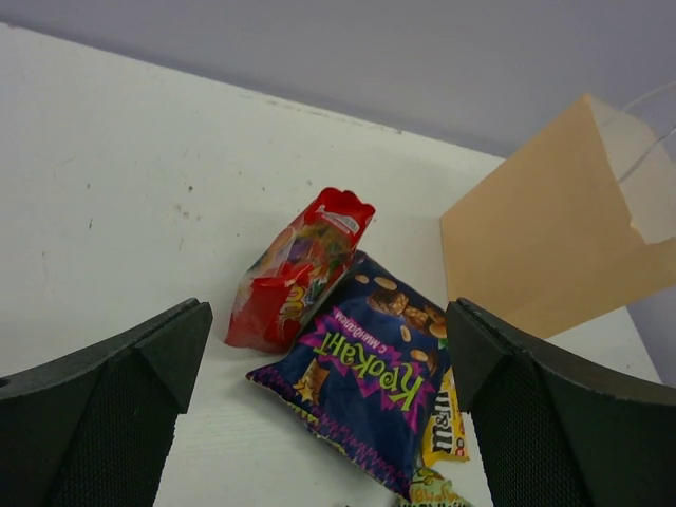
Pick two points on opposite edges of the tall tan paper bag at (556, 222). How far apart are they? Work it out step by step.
Physical size ≈ 22.2 cm
Opposite edges: (505, 161), (625, 304)
Size in the image = √((625 − 505)² + (304 − 161)²) = 187 px
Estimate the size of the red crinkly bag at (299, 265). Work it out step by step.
Physical size ≈ 19.4 cm
Opposite edges: (241, 347), (352, 193)
Size in the image = √((352 − 241)² + (347 − 193)²) = 190 px
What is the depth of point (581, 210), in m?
0.41
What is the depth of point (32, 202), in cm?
40.9
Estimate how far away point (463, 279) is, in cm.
56.1
